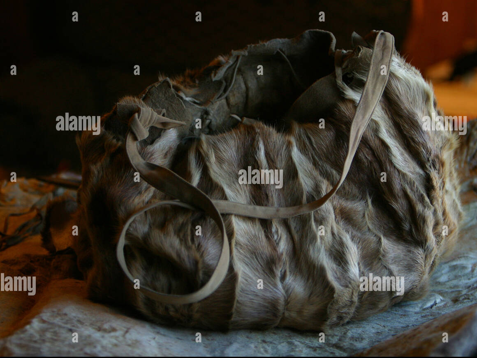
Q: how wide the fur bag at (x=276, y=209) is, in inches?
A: I'd put it at 15.3 in.
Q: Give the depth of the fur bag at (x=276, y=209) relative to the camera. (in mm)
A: Its depth is about 719 mm.
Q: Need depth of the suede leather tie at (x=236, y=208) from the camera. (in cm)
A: 71.3 cm from the camera.
